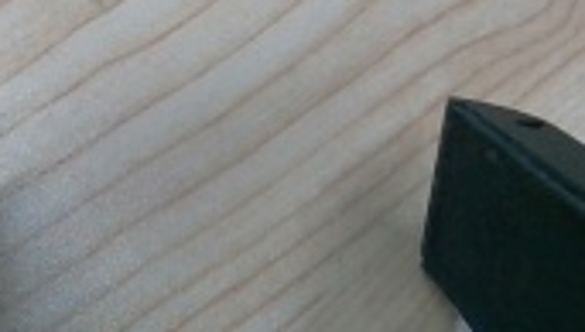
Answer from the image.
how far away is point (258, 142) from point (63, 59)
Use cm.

About 3.3cm.

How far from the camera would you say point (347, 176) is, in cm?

About 11.3cm.

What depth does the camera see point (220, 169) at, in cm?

About 11.0cm.

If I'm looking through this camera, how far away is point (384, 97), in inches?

About 4.8in.

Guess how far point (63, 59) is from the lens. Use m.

About 0.113m.

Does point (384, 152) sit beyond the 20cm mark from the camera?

No.

